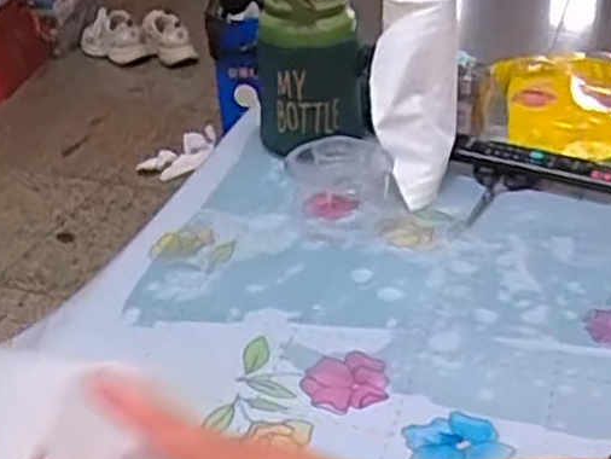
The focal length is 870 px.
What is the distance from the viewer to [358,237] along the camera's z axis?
2.603ft

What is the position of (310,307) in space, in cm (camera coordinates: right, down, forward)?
(0.4, 6.3, 69.7)

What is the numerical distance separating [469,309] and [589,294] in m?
0.100

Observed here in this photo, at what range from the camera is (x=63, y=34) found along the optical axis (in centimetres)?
229.0

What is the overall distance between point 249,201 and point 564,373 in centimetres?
35.9

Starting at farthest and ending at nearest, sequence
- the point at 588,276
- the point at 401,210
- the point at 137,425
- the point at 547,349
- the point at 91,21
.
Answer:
the point at 91,21 → the point at 401,210 → the point at 588,276 → the point at 547,349 → the point at 137,425

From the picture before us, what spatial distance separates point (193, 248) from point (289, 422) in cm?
24.3

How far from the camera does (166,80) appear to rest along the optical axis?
2.281m

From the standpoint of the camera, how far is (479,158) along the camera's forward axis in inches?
33.68

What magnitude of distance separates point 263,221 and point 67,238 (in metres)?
0.919

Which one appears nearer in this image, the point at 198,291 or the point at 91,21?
the point at 198,291

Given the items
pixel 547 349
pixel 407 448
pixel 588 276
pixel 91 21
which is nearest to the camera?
pixel 407 448

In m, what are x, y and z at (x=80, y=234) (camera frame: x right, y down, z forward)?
(-0.424, 0.011, 1.641)

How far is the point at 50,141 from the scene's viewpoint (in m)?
1.931

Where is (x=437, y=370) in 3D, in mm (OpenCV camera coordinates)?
(96, 102, 629)

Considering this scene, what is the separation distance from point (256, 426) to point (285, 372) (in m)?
0.061

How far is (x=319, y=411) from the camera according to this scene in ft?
1.945

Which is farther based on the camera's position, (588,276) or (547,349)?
(588,276)

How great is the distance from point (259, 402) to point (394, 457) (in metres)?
0.104

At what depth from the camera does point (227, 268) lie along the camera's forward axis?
748mm

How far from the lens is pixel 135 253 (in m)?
0.796

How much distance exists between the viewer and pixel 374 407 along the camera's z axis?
1.950ft
